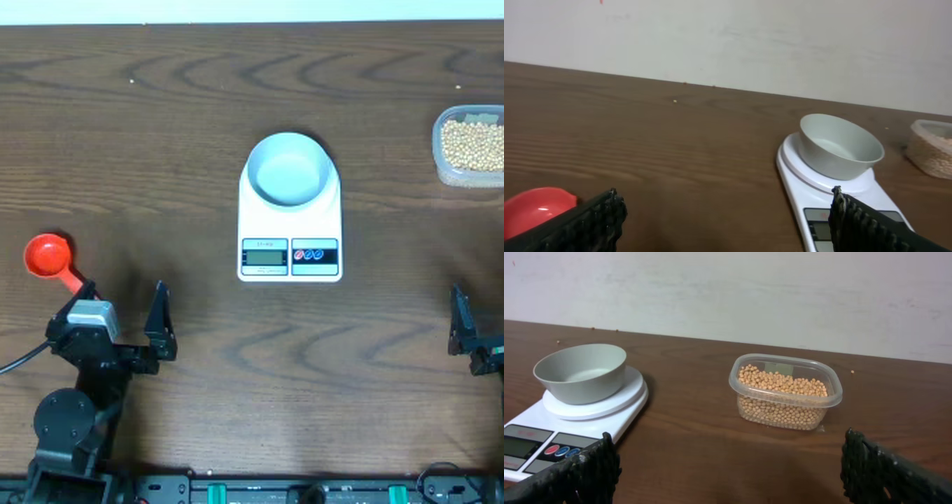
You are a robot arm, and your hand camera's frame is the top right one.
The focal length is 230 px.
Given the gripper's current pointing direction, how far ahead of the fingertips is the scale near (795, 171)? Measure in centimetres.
19.3

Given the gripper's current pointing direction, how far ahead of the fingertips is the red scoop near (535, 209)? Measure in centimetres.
9.6

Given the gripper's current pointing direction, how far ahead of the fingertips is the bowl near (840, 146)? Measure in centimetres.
25.4

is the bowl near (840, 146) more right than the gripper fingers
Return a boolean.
true

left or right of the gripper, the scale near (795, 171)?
right

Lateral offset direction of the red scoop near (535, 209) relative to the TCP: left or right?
left

